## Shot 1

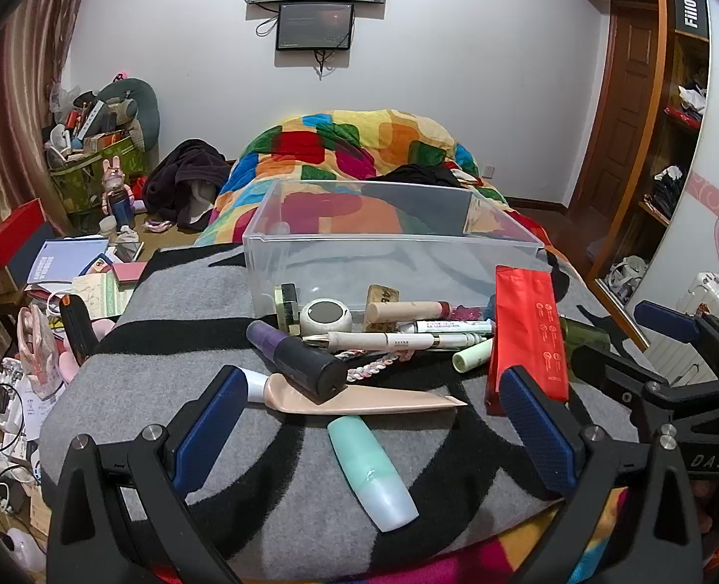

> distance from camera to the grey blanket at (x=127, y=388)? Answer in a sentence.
I'd say 6.5 in.
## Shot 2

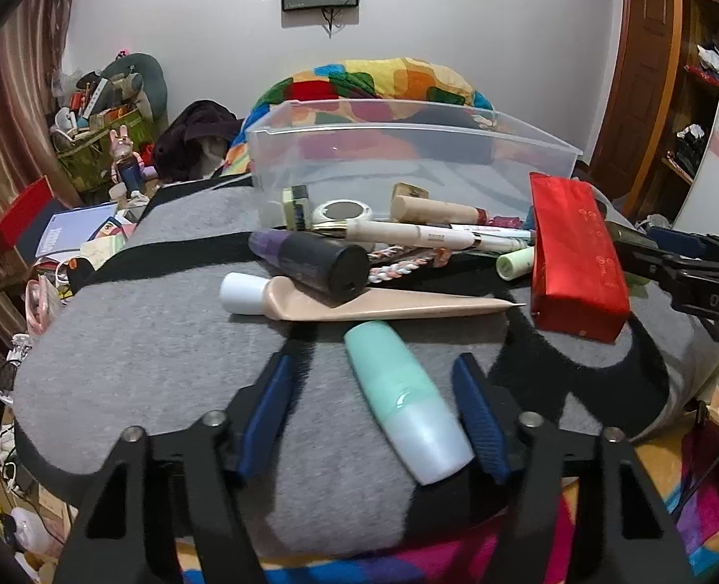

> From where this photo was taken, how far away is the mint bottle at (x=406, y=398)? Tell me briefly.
3.9 in from the camera.
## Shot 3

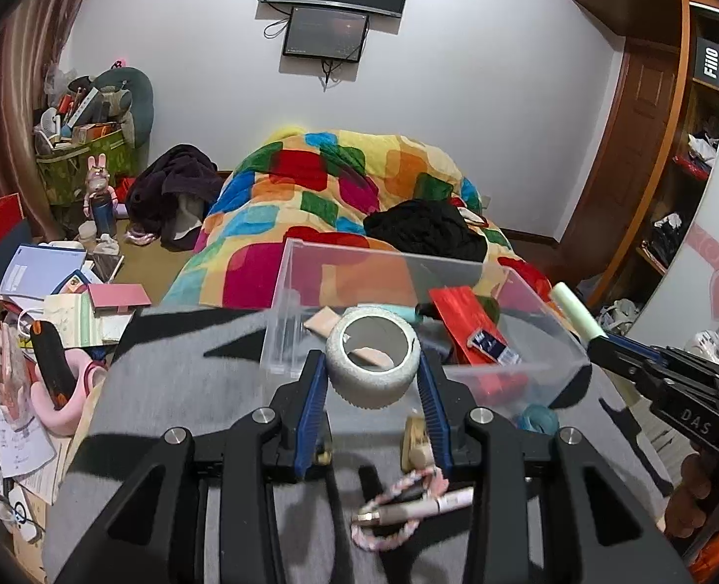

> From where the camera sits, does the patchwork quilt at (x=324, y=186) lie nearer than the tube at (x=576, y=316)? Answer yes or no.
No.
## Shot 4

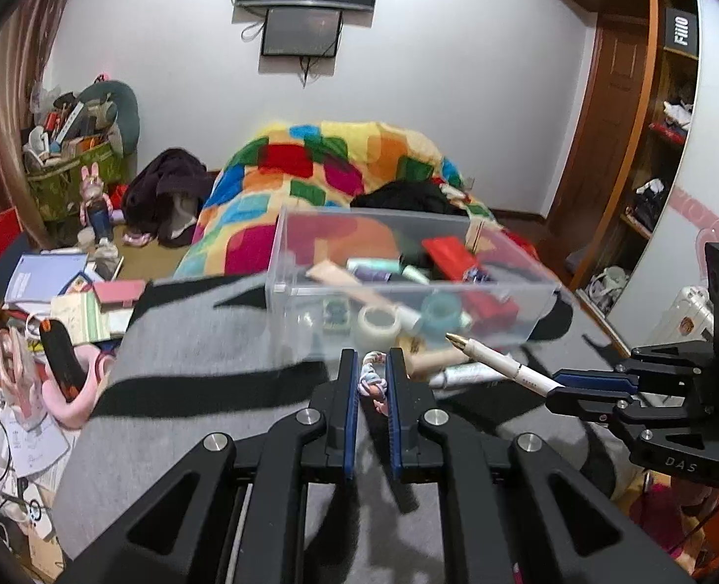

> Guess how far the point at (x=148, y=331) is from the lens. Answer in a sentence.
The point at (x=148, y=331) sits about 9.1 in away.
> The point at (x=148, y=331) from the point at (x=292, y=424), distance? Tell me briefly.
Just about 9.4 in.
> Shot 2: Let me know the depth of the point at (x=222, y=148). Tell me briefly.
Roughly 31.6 in from the viewpoint.
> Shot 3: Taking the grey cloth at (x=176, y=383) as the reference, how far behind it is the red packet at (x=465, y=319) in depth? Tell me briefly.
3.1 in, approximately.
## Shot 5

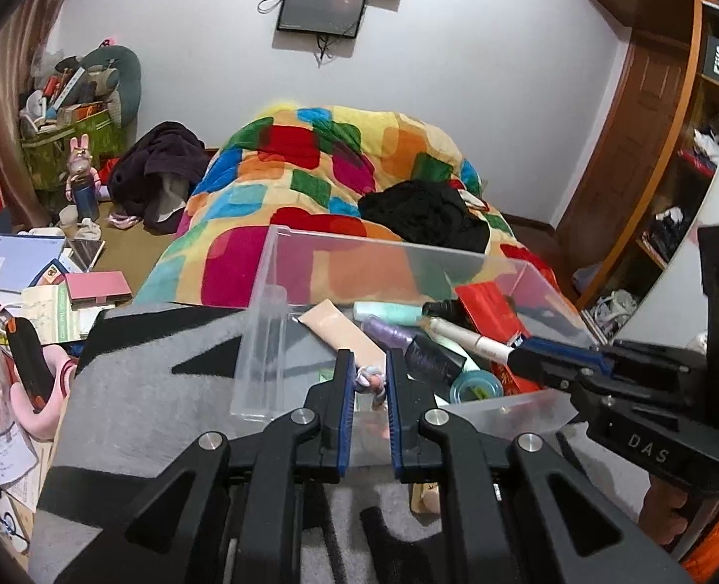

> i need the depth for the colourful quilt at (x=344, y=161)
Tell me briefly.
About 28.6 in.
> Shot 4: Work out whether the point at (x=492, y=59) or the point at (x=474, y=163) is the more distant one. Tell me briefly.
The point at (x=474, y=163), I'd say.
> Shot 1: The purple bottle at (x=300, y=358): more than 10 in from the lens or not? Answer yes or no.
No.
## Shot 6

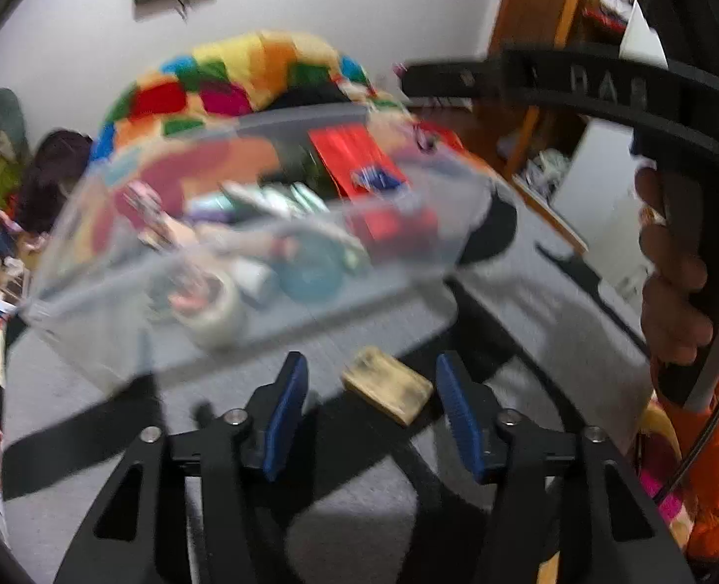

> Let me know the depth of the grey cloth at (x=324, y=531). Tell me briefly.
3.9 in or so.
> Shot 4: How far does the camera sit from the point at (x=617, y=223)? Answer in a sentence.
It's roughly 42.6 in from the lens.
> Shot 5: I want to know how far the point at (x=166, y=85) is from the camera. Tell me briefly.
Close to 42.4 in.
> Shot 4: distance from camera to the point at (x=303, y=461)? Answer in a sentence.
I'd say 2.7 in.
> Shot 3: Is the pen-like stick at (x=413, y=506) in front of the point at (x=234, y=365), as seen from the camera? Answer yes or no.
Yes.
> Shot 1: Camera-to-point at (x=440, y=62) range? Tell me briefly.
Close to 53.7 in.
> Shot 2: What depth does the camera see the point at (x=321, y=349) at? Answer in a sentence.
The depth is 5.2 in.
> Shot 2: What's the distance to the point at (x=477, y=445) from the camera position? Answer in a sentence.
It's about 3.1 in away.
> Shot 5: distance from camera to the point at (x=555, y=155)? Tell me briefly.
Close to 68.2 in.
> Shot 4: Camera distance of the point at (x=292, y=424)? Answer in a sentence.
The point at (x=292, y=424) sits about 3.0 in away.
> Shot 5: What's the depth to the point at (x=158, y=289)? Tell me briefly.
Close to 14.0 in.
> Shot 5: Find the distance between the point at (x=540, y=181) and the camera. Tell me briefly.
Roughly 74.6 in.
